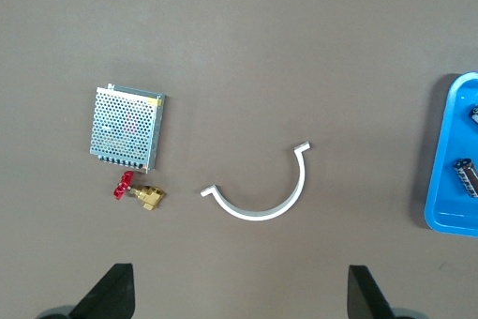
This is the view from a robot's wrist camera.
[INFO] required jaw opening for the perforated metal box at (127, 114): 0.104 meters
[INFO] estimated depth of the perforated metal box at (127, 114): 0.578 meters
